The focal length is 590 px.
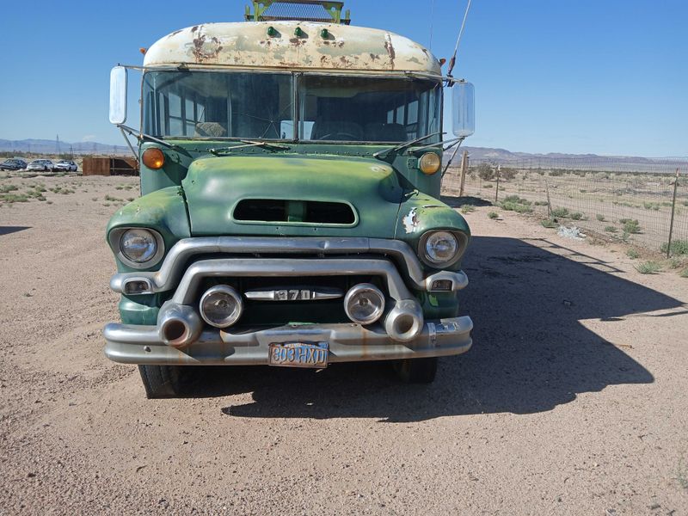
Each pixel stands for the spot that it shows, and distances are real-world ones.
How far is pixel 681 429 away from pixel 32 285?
743cm

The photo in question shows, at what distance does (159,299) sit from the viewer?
361 cm

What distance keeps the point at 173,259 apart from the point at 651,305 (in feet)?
20.6

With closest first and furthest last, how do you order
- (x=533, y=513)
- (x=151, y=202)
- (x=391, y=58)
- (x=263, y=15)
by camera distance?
1. (x=533, y=513)
2. (x=151, y=202)
3. (x=391, y=58)
4. (x=263, y=15)

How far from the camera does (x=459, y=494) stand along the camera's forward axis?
3.17 m

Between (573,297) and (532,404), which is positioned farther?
(573,297)

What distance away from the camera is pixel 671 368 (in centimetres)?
516

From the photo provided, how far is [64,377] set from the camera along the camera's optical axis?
4629 millimetres

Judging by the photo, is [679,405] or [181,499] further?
[679,405]

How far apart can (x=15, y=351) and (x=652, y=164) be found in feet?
111

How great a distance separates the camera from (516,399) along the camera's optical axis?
4430 millimetres

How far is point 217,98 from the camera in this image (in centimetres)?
488

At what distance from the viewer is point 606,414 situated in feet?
13.8

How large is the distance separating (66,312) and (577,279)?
6.96 metres

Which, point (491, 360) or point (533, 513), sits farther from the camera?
point (491, 360)

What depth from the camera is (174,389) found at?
4297mm

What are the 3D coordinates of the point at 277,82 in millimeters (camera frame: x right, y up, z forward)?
(-557, 1463, 4910)

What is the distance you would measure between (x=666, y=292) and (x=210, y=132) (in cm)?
666

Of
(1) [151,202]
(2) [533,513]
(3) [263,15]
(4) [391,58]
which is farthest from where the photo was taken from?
(3) [263,15]

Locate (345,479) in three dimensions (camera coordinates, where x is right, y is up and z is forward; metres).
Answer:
(0.01, -1.25, 3.30)

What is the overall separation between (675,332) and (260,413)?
4624 millimetres

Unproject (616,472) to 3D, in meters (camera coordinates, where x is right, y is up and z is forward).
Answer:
(1.58, -1.25, 3.41)

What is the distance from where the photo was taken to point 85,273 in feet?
28.1
